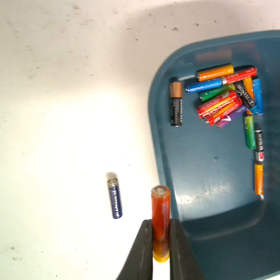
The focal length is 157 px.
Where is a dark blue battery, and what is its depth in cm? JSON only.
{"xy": [114, 198], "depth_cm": 19.7}
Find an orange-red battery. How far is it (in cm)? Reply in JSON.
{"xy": [160, 208], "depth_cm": 8.2}
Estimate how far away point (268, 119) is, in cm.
20.5
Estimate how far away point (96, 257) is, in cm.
22.3
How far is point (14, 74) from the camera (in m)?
0.171
